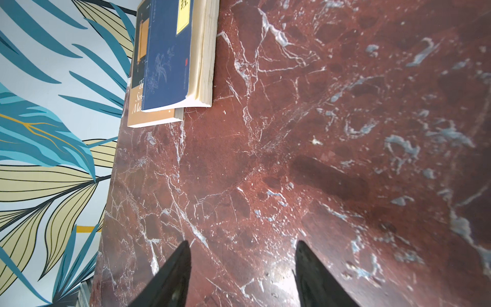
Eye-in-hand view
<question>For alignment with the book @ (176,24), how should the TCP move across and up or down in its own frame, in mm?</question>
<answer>Left 80 millimeters, then up 122 millimeters</answer>
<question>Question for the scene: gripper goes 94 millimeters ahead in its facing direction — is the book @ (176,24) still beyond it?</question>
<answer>Yes</answer>
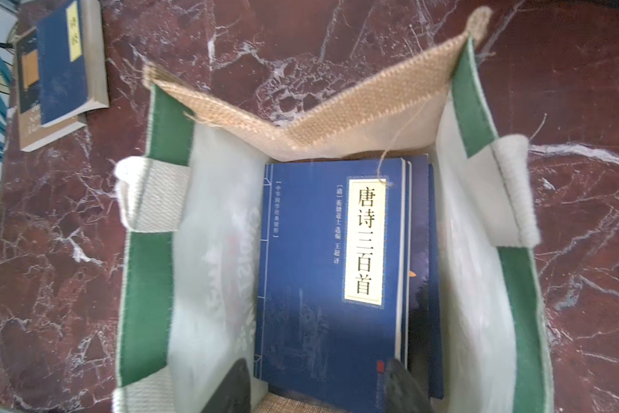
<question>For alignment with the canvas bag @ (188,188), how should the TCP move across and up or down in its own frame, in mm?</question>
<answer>Left 79 millimeters, then up 11 millimeters</answer>
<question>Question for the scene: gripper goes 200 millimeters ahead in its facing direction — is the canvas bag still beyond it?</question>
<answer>No</answer>
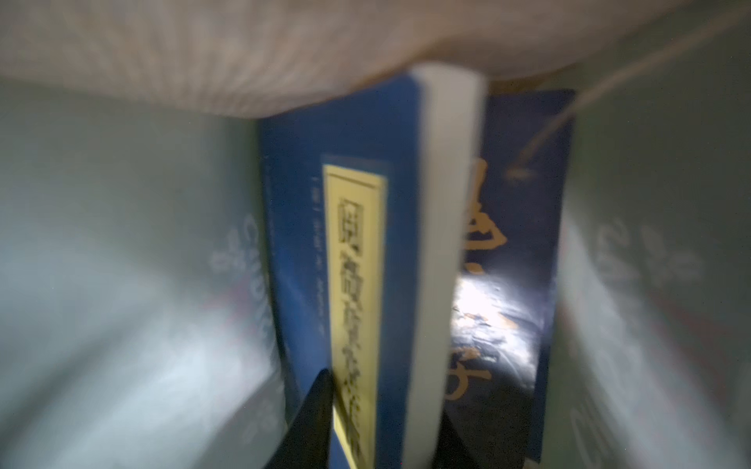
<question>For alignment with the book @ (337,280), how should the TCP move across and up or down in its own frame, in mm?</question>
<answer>Left 9 millimeters, then up 45 millimeters</answer>
